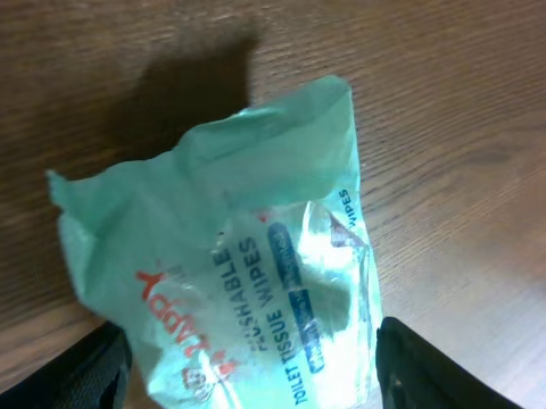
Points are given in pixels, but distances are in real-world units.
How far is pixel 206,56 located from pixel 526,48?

around 16.3 cm

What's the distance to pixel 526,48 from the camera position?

around 18.1 cm

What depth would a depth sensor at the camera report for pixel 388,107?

around 14.4 cm

